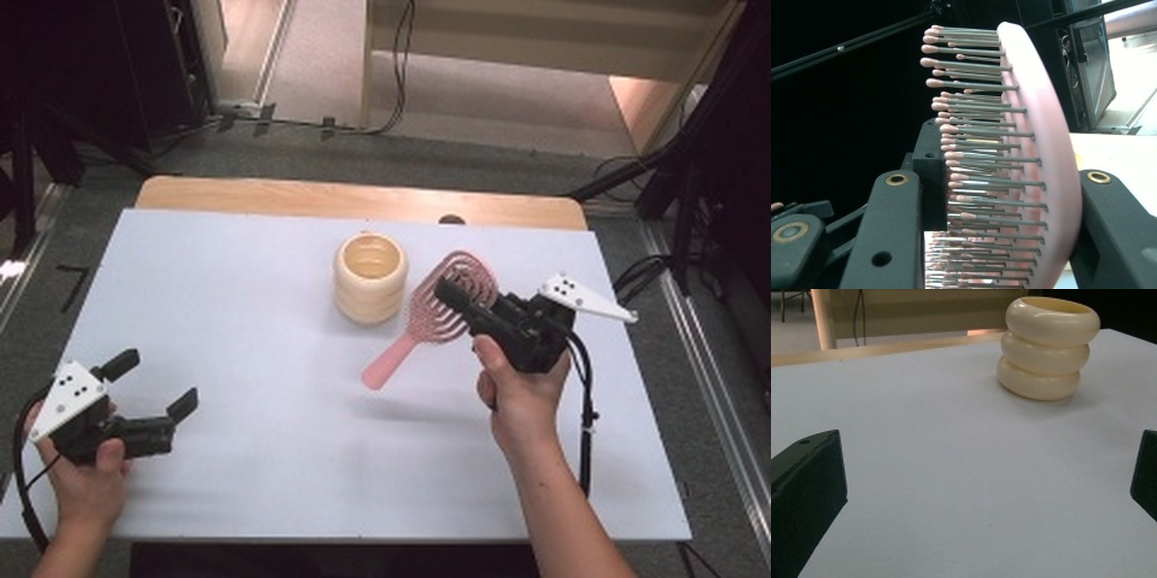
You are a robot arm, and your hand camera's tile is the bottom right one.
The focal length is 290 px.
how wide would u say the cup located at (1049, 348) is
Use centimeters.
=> 9.9
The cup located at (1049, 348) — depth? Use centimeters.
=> 31.1
